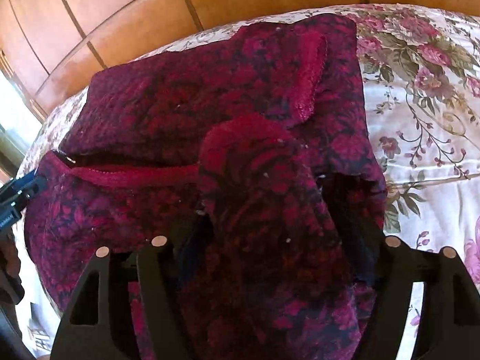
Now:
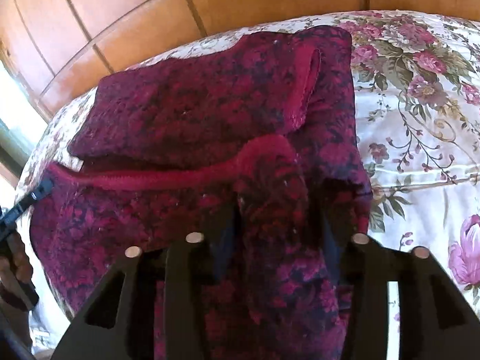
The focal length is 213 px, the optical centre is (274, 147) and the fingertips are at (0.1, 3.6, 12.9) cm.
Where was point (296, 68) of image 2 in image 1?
[301, 55]
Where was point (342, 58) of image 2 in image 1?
[349, 46]
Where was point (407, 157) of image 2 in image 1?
[419, 152]
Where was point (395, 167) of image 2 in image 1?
[407, 162]
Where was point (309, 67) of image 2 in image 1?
[315, 54]
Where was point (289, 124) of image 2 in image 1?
[296, 115]
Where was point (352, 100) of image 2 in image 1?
[361, 90]
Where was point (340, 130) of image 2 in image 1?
[351, 121]
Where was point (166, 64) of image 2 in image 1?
[161, 56]
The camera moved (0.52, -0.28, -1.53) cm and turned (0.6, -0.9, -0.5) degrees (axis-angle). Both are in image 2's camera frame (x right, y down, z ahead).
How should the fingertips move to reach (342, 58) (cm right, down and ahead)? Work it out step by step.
Same point in image 1: (349, 46)
Lens distortion: too large to triangulate
Depth by eye ≈ 17.2 cm
Right of the camera ≈ 6.1 cm
Down from the camera ≈ -8.0 cm
From the fingertips = (right, down, depth) - fingertips = (6.1, -8.0, 17.2) - (0.1, 3.6, 12.9) = (6.0, -11.6, 4.3) cm
Would closing now pinch that exact spot? no
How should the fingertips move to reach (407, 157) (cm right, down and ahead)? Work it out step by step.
Same point in image 1: (419, 152)
Lens distortion: too large to triangulate
Depth by eye ≈ 15.3 cm
Right of the camera ≈ 11.1 cm
Down from the camera ≈ 0.9 cm
From the fingertips = (right, down, depth) - fingertips = (11.1, 0.9, 15.3) - (0.1, 3.6, 12.9) = (11.0, -2.7, 2.4) cm
Would closing now pinch that exact spot? no
